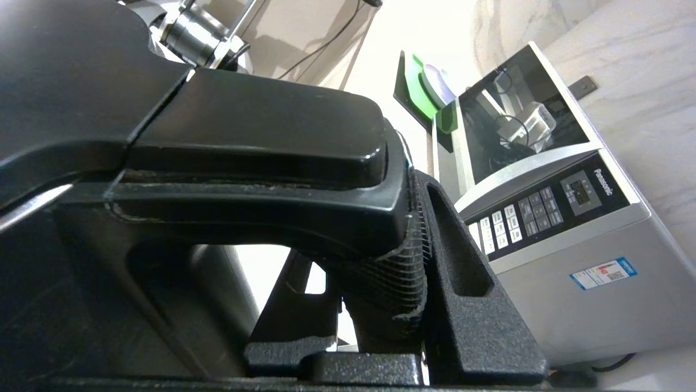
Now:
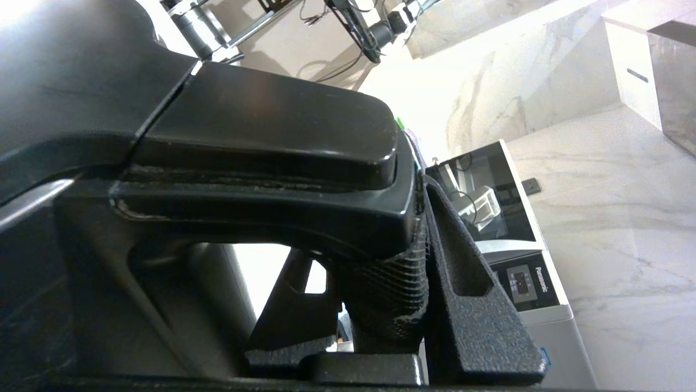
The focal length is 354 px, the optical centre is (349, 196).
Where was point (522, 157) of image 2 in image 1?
[568, 57]
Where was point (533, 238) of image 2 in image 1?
[586, 139]
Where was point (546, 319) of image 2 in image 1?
[617, 224]
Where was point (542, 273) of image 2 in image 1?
[603, 174]
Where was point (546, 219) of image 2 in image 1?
[610, 117]
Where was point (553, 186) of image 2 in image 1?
[613, 77]
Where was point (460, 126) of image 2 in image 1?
[489, 44]
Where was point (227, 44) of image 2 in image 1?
[225, 37]
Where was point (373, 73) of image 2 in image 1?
[376, 18]
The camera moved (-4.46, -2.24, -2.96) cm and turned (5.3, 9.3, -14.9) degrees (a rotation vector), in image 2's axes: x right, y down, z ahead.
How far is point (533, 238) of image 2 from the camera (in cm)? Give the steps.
Same point in image 1: (586, 139)
Lens distortion: small
With the camera's turn undone = (586, 139) rotated by (-5.3, -9.3, 14.9) degrees = (512, 225)
Parallax in x = 512 - 533 = -21 px
Pixels from centre = 512 - 349 = 163 px
Depth = (focal length * move right - pixels from centre * move ahead) / parallax = (354 * (-4.46) - 163 * (-2.96)) / (-21) = (-1578.84 - (-482.48)) / (-21) = -1096.36 / (-21) = 52.2 cm
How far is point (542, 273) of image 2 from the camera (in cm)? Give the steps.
Same point in image 1: (603, 174)
Lens distortion: small
With the camera's turn undone = (603, 174) rotated by (-5.3, -9.3, 14.9) degrees = (520, 260)
Parallax in x = 520 - 542 = -22 px
Pixels from centre = 520 - 349 = 171 px
Depth = (focal length * move right - pixels from centre * move ahead) / parallax = (354 * (-4.46) - 171 * (-2.96)) / (-22) = (-1578.84 - (-506.16)) / (-22) = -1072.68 / (-22) = 48.8 cm
